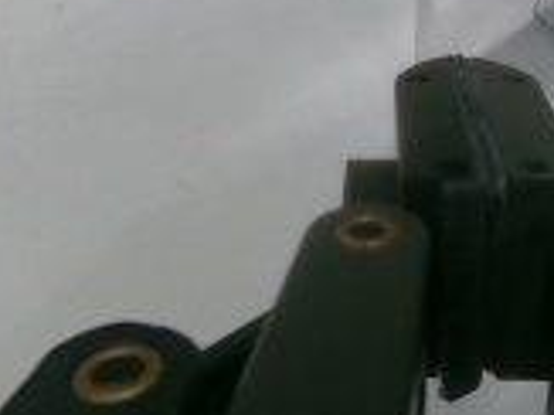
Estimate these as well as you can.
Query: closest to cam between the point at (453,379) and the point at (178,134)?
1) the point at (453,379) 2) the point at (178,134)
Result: 1
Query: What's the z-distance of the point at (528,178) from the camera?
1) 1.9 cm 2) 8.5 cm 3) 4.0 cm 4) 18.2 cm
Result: 2
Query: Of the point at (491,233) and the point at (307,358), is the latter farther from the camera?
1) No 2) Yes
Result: 1
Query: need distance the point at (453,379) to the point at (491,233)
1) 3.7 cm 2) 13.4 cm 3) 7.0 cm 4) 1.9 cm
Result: 4
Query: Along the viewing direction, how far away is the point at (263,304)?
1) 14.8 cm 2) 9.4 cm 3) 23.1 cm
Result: 1
